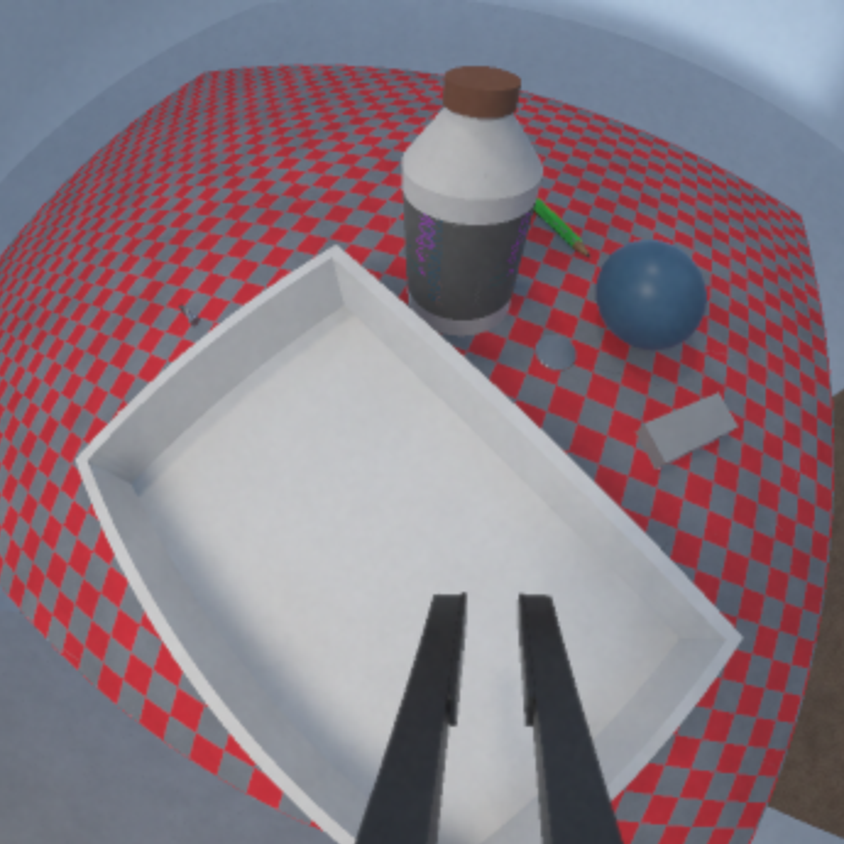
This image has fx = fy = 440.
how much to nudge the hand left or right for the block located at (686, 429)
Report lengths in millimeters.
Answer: right 109 mm
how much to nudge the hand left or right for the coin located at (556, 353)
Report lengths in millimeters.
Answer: right 36 mm
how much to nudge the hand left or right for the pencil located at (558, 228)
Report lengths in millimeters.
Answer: right 46 mm
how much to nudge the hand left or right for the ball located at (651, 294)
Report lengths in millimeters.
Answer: right 81 mm
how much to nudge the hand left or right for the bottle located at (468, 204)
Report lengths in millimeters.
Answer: left 10 mm
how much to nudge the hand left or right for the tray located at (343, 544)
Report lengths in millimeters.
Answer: left 71 mm
